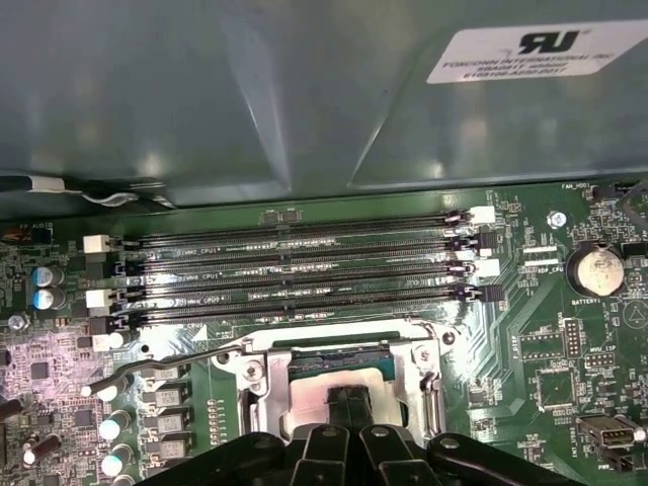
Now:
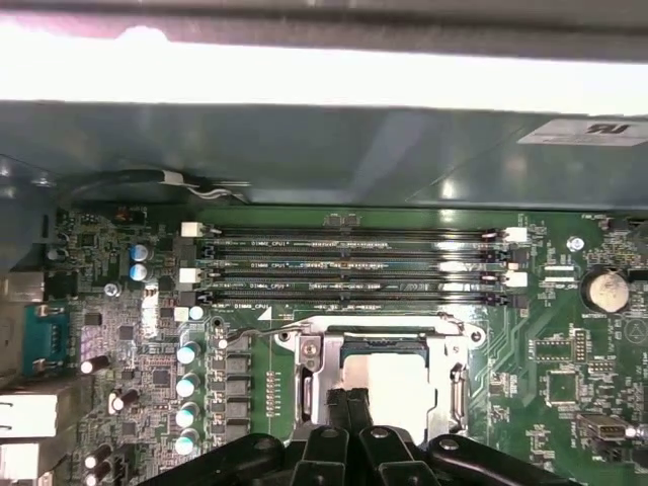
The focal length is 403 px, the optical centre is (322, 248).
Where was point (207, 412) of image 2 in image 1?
[141, 454]
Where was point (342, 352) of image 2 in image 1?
[291, 371]
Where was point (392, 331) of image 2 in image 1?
[348, 341]
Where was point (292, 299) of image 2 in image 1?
[228, 314]
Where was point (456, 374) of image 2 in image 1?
[427, 384]
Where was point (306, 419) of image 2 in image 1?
hidden
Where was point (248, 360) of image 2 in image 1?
[184, 390]
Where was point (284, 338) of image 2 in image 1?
[223, 360]
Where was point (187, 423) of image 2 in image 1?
[116, 470]
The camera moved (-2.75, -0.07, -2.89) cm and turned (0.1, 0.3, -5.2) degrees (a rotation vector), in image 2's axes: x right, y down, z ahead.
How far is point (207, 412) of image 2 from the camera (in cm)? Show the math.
In image 1: (141, 454)
Lens distortion: small
Corrected for the turn = (141, 454) rotated by (-0.1, -0.3, 5.2) degrees = (120, 438)
Disparity in x = 120 − 207 = -87 px
Pixels from centre = 120 − 322 = -202 px
Depth = (focal length × move right − pixels from centre × move ahead) ÷ disparity = (403 × (-2.75) − (-202) × (-2.89)) ÷ (-87) = (-1108.25 − 583.78) ÷ (-87) = -1692.03 ÷ (-87) = 19.4 cm
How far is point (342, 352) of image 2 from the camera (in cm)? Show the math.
In image 1: (291, 371)
Lens distortion: small
Corrected for the turn = (291, 371) rotated by (-0.1, -0.3, 5.2) degrees = (278, 368)
Disparity in x = 278 − 342 = -64 px
Pixels from centre = 278 − 322 = -44 px
Depth = (focal length × move right − pixels from centre × move ahead) ÷ disparity = (403 × (-2.75) − (-44) × (-2.89)) ÷ (-64) = (-1108.25 − 127.16) ÷ (-64) = -1235.41 ÷ (-64) = 19.3 cm
